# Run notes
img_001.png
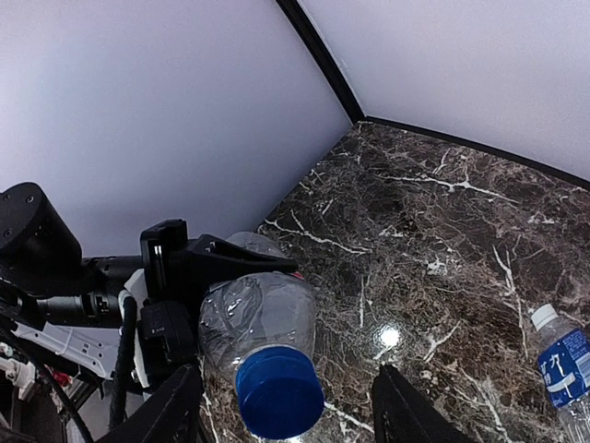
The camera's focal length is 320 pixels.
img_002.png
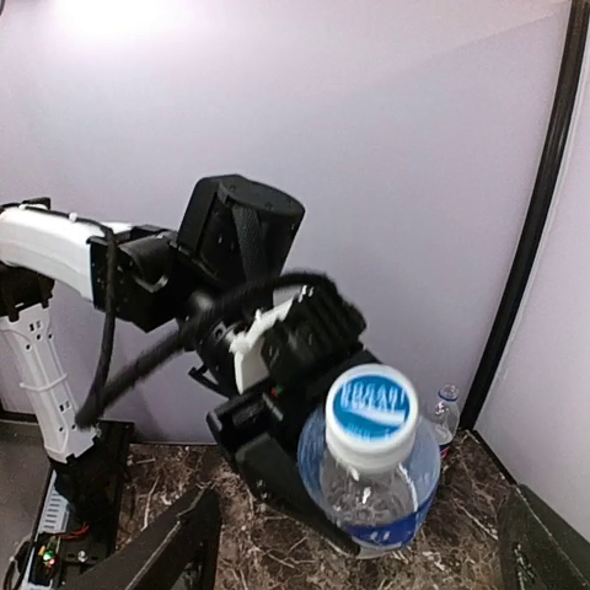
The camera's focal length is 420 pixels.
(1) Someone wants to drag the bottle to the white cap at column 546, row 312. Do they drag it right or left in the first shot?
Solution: right
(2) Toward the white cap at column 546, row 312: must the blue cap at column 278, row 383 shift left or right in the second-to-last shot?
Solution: right
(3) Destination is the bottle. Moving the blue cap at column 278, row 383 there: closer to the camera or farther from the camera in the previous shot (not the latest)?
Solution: farther
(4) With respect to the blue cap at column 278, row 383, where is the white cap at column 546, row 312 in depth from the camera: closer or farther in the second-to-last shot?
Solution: farther
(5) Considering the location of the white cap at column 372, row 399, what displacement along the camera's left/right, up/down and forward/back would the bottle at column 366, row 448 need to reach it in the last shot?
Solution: 2 millimeters to the right / 14 millimeters up / 5 millimeters forward
